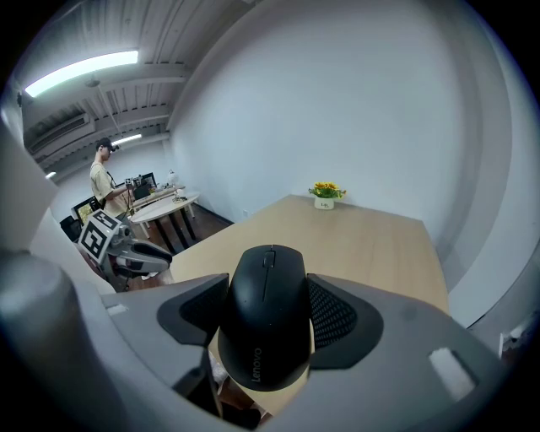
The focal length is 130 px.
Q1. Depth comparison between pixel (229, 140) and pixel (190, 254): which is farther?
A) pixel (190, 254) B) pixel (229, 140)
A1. B)

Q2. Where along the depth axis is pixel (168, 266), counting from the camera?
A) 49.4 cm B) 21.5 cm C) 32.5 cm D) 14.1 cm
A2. B)

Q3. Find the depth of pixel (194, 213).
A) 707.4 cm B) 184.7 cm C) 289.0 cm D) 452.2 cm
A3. C)

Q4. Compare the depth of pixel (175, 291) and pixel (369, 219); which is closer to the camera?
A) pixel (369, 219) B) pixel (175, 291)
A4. B)

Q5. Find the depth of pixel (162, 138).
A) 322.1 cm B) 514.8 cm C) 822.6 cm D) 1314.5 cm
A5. A)

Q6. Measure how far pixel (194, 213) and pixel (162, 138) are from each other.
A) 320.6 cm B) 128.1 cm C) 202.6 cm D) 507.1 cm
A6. A)

